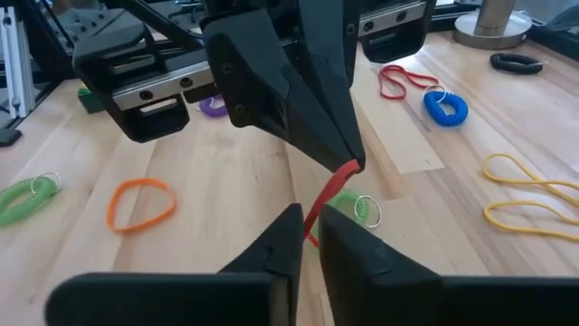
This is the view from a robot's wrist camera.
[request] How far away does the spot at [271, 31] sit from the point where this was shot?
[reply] Around 12.3 cm.
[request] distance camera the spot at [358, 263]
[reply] Approximately 6.6 cm.
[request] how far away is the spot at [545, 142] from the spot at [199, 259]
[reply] Looks like 31.7 cm.
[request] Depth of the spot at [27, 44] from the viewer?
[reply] 40.5 cm.
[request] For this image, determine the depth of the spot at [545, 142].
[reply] 26.6 cm, roughly.
